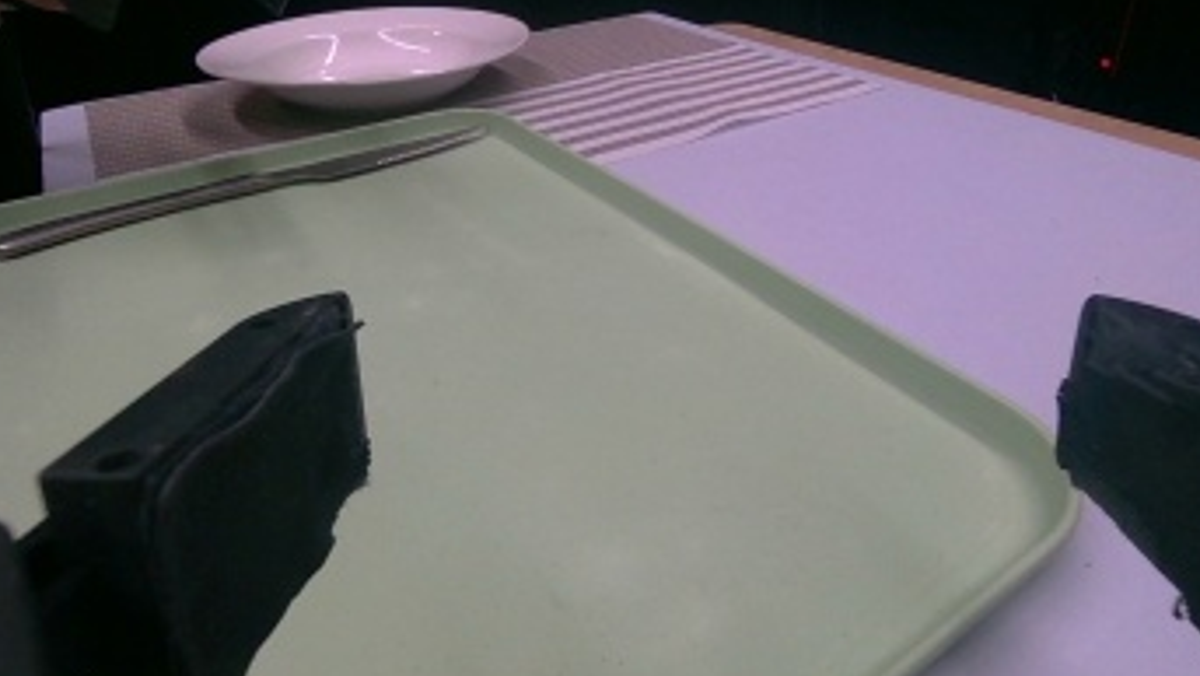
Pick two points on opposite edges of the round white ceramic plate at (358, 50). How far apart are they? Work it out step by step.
Actual size ≈ 20.0 cm
Edges: (197, 57), (505, 57)
Size in pixels = 505 - 197 = 308 px
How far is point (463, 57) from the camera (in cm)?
56.3
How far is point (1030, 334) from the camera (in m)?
0.265
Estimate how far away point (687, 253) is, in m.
0.310
